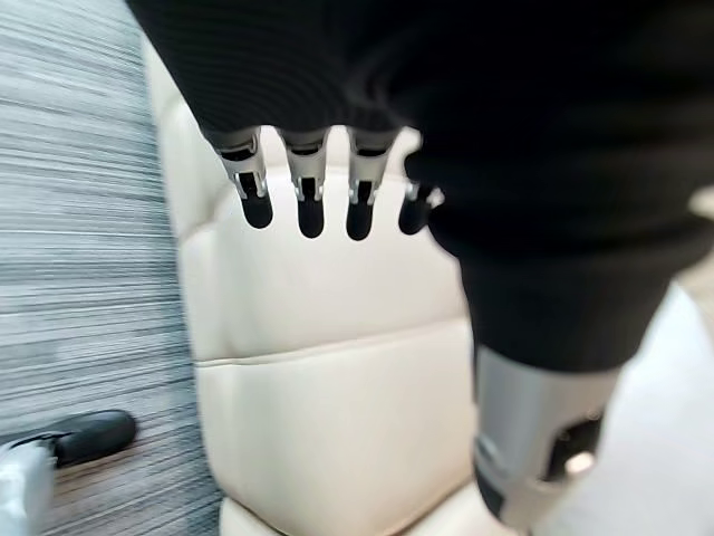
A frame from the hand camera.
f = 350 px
The straight-line distance between the surface at x=276, y=274 and the surface at x=97, y=231 is 414 mm.
The vector from the surface at x=339, y=306 to the surface at x=45, y=436 has a length of 466 mm.
Looking at the surface at x=339, y=306 and the surface at x=45, y=436, the one further back is the surface at x=45, y=436.
From the viewpoint of this photo, the surface at x=276, y=274 is 349 mm away.
